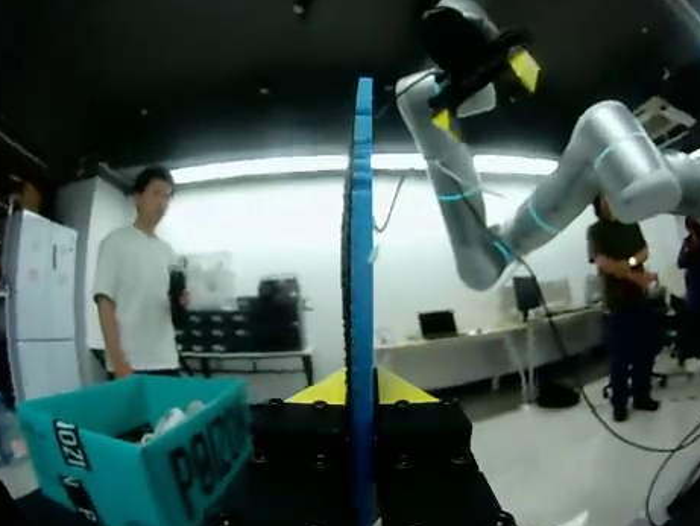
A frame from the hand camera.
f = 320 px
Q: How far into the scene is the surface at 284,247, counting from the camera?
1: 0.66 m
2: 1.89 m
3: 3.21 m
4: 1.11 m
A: 3
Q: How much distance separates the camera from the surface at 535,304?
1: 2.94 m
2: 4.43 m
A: 1
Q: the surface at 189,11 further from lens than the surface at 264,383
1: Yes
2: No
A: 2
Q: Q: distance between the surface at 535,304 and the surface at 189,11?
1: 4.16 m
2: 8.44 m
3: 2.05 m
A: 1
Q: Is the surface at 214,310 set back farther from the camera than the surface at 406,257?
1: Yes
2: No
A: 2
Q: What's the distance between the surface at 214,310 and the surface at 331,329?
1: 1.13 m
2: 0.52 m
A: 1
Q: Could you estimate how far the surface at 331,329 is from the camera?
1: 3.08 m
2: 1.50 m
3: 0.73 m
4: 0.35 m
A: 1
